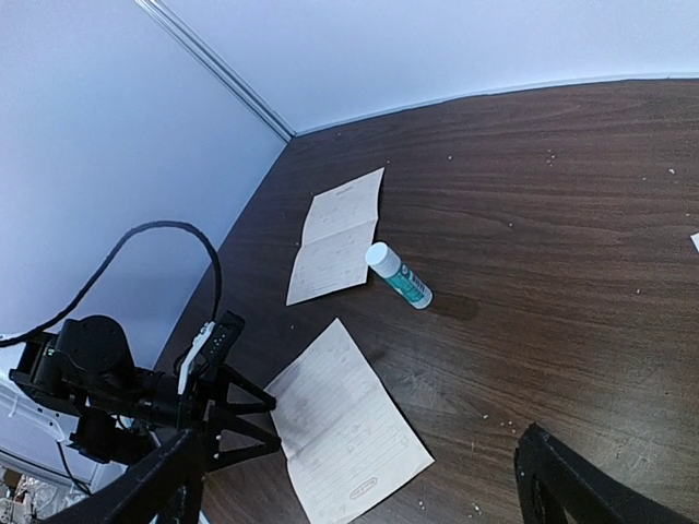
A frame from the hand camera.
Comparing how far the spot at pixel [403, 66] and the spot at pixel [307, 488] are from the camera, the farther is the spot at pixel [403, 66].
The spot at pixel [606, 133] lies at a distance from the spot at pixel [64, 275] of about 908 mm.
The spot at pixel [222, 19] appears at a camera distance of 619 mm.
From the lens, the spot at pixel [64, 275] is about 581 mm away.
